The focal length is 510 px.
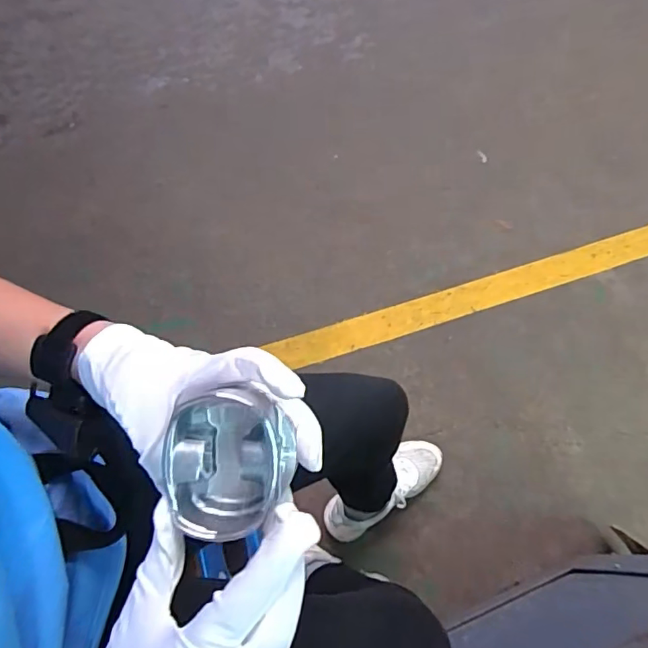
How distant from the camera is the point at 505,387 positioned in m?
1.132

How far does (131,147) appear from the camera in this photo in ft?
4.711

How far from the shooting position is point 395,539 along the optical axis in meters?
1.034

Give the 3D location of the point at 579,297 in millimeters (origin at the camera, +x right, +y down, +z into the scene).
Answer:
(600, -62, 1201)

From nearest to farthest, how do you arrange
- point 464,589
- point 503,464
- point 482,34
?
point 464,589 < point 503,464 < point 482,34

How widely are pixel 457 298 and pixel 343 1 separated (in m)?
1.154

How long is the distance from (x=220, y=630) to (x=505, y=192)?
131.6cm

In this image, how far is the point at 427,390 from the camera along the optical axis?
3.688ft

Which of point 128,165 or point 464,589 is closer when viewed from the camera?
point 464,589

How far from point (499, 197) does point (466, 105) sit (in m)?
0.327

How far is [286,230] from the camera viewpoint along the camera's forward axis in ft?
4.235

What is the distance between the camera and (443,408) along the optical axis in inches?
43.87

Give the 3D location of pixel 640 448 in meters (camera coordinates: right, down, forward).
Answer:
(0.652, 0.256, 1.056)

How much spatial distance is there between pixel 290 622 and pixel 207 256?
1061 millimetres

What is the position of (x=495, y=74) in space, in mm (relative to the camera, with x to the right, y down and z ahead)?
(501, -732, 1501)

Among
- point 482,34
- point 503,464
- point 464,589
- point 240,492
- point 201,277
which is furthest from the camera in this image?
point 482,34

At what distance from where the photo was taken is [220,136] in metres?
1.468

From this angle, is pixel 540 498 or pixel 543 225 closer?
pixel 540 498

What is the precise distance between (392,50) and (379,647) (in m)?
1.637

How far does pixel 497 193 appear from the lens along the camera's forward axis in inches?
52.65

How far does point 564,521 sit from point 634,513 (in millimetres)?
141

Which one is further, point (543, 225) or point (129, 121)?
point (129, 121)

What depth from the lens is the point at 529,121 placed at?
143.4 centimetres
